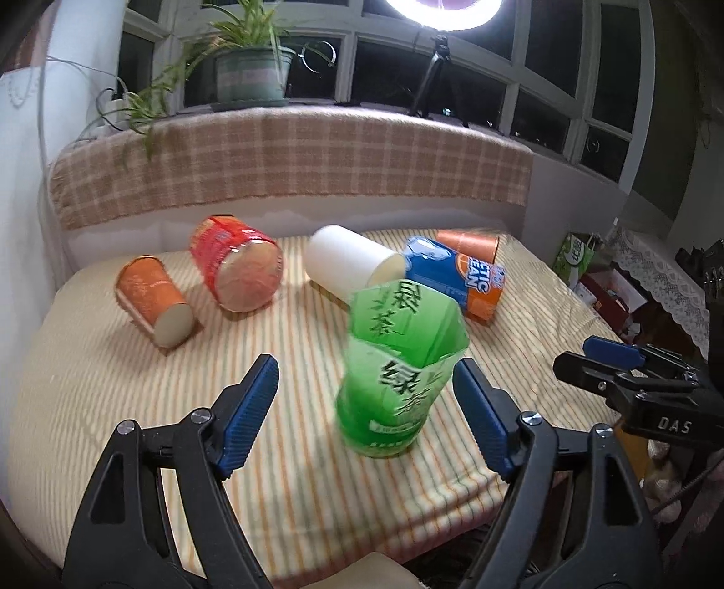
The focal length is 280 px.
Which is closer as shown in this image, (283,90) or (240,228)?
(240,228)

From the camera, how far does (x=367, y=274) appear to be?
0.261m

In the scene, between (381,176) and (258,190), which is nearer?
(258,190)

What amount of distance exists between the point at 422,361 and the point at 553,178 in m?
0.661

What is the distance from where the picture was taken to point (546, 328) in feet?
1.030

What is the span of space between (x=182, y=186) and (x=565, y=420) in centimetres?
57.3

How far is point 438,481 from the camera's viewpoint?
17.1 cm

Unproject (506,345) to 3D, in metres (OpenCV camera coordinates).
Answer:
(0.168, 0.059, 0.291)

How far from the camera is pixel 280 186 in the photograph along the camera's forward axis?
1.283 ft

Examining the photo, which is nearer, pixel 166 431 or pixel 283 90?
pixel 166 431

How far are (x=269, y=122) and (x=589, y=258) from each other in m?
0.858

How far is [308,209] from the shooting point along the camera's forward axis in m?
0.432

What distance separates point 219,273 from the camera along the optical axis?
23.5 centimetres

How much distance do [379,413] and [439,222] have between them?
1.485 feet

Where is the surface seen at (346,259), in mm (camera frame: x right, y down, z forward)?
(-15, -34, 277)

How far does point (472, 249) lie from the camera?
0.347 metres

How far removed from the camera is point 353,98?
0.960 meters
